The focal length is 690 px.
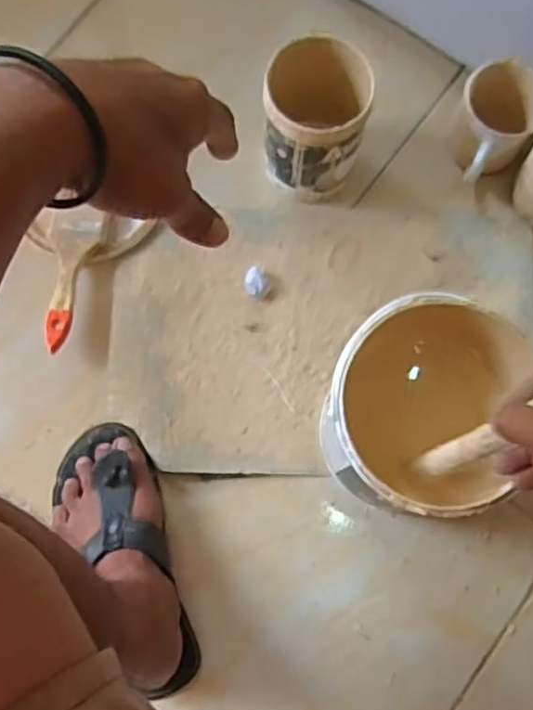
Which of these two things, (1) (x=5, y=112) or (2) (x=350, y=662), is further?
(2) (x=350, y=662)

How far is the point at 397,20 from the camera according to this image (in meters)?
0.867

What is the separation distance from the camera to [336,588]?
0.703 meters

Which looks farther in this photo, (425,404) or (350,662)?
(350,662)

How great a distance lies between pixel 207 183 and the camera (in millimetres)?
805

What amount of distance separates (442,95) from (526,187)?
0.158 m

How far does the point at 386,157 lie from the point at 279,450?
371 millimetres

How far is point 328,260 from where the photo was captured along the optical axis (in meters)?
0.789

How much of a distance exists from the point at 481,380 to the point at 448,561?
0.691 ft

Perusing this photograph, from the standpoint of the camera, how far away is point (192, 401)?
2.406 feet

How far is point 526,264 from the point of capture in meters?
0.785

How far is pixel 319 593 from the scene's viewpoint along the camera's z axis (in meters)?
0.703

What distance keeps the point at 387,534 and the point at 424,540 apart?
3.9 centimetres

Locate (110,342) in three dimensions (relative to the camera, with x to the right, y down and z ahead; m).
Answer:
(-0.170, -0.012, 0.755)

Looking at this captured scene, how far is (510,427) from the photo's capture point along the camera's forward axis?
0.427m

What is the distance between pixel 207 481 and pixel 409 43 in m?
0.580

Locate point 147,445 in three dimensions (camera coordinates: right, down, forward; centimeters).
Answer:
(-12.5, 9.7, 71.8)

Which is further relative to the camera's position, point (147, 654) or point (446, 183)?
point (446, 183)

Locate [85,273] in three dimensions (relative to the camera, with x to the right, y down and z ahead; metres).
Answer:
(-0.200, -0.089, 0.774)

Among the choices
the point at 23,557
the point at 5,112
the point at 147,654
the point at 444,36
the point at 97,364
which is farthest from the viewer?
the point at 444,36

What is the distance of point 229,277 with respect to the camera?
2.561 feet

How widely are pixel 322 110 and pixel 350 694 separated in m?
0.602

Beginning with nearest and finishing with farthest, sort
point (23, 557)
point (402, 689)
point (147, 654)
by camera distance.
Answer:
1. point (23, 557)
2. point (147, 654)
3. point (402, 689)
